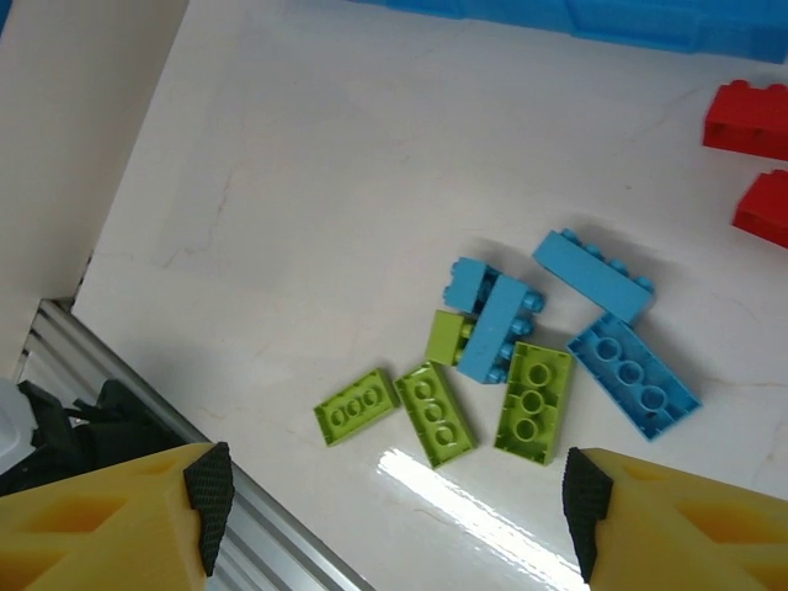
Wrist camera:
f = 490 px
Which way, left or right, would I slide the gripper in a photo edit to move it away from the red lego seen at (x=745, y=117)?
left

Taking image rows numbered from the bottom, is the row of the red lego seen at (x=745, y=117) minus the row of the blue brick seen at (x=647, y=390) negative or positive?
positive

